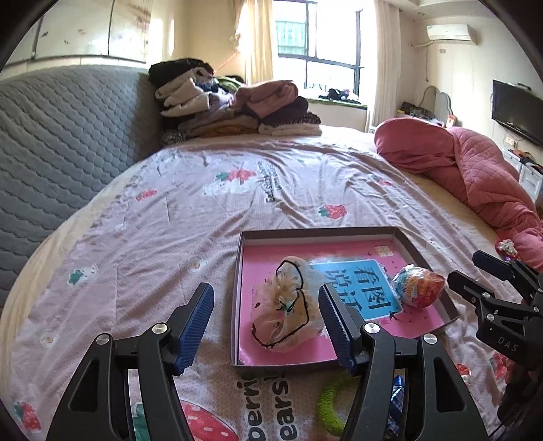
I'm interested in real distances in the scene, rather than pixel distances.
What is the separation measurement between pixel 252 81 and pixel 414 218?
243.8 cm

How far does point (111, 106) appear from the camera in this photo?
1.995 feet

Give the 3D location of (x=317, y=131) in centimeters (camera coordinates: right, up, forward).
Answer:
(30.0, 60.9, 113.8)

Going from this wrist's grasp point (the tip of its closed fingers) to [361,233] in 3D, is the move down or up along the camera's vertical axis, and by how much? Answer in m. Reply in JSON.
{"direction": "up", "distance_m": 0.034}

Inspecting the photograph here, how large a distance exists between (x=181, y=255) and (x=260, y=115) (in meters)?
0.982

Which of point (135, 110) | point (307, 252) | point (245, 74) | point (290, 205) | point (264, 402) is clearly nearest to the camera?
point (264, 402)

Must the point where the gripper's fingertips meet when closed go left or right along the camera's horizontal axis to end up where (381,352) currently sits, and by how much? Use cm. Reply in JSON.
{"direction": "right", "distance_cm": 4.1}

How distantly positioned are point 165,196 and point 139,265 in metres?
0.243

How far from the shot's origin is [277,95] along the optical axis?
1004 mm

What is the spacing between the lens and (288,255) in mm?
342

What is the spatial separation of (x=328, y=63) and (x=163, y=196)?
354.6 cm

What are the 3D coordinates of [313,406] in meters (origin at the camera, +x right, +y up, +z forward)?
(0.045, -0.175, 0.153)

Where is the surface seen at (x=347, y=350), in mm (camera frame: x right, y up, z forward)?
(30, -45, 67)

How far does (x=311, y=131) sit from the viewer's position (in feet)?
3.684

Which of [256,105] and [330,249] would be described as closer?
[330,249]

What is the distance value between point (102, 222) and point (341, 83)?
3741 millimetres

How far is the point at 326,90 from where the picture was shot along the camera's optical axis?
265.8cm

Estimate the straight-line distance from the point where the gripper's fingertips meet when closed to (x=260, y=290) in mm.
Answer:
116

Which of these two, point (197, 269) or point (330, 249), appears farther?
point (330, 249)

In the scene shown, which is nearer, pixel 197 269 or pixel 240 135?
pixel 197 269

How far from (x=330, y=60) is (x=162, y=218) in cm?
364.5

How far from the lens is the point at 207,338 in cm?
22.1

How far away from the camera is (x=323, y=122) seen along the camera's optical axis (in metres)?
2.535

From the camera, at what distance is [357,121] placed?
2498 millimetres

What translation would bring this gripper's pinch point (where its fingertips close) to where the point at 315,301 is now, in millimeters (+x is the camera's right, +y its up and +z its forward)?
(51, -39, 82)

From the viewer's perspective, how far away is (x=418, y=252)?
297mm

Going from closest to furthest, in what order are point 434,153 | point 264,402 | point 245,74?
point 264,402, point 434,153, point 245,74
